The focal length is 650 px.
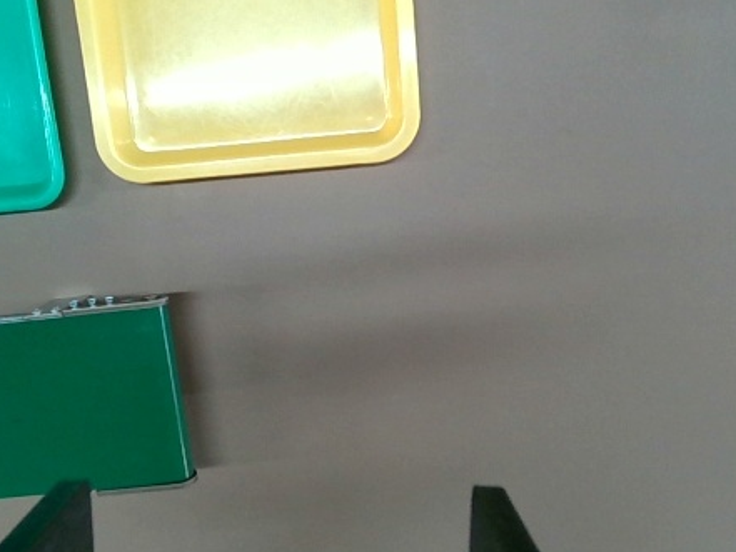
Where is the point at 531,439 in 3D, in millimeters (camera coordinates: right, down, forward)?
(150, 151, 608)

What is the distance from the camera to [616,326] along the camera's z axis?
590 mm

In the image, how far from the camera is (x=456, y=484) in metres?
0.61

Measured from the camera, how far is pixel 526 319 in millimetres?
585

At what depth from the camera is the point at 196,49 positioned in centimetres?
52.5

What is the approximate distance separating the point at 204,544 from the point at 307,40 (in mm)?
473

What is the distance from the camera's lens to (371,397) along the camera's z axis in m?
0.59

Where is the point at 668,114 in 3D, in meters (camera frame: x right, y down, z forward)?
(0.253, -0.137, 0.556)

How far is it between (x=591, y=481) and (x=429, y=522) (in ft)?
0.51

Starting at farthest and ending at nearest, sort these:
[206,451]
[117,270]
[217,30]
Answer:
1. [206,451]
2. [117,270]
3. [217,30]

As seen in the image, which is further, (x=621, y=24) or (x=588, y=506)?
(x=588, y=506)

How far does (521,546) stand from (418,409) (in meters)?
0.48

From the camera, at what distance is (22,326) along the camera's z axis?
0.49 meters

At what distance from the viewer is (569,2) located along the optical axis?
0.53 meters

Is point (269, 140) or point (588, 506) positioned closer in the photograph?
point (269, 140)

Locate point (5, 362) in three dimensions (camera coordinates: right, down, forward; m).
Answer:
(-0.291, 0.070, 0.500)

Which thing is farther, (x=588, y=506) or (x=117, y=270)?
(x=588, y=506)

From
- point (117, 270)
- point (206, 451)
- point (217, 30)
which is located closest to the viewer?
point (217, 30)

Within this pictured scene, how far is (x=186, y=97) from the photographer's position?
0.53m

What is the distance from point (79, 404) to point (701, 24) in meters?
0.60

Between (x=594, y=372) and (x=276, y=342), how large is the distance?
0.950ft

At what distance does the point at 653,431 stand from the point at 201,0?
552 millimetres

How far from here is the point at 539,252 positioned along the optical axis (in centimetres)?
57.4
